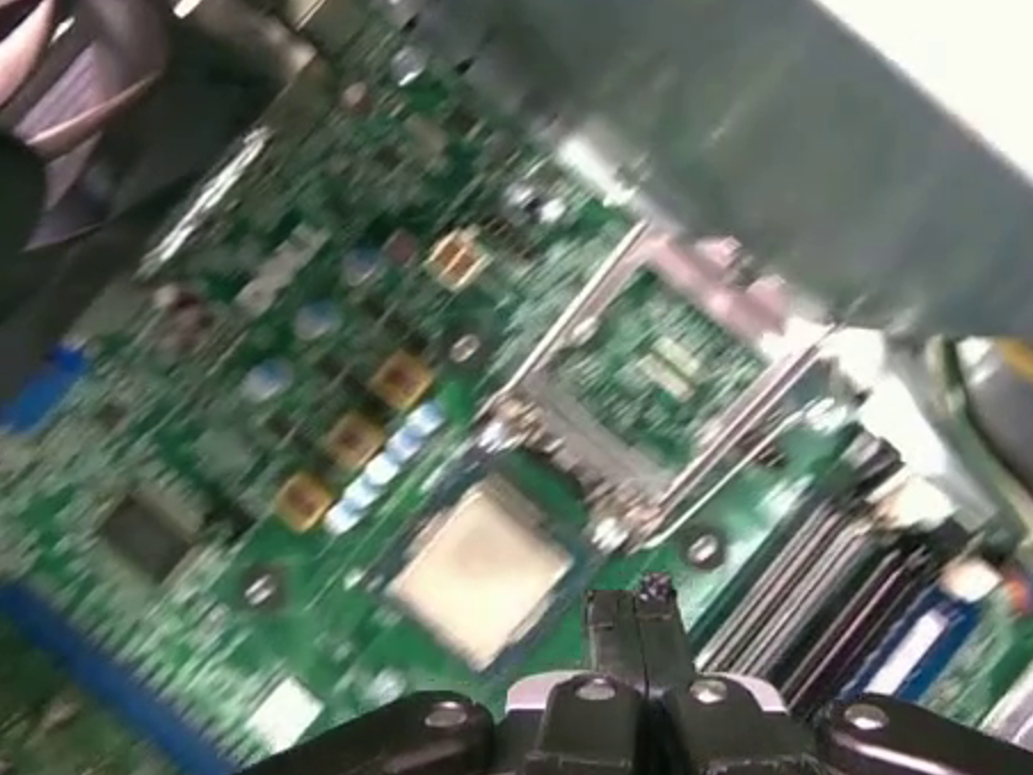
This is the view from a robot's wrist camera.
Question: 8 cm wide hole, the cpu pass or not
Answer: Yes.

Question: distance camera the open socket
A rough figure will do. Tell me briefly.
Answer: 22 cm.

Question: distance between the open socket at pixel [650, 376] and the cpu at pixel [478, 565]? A rough figure will do. Tell me briefly.
Answer: Somewhere around 6 cm.

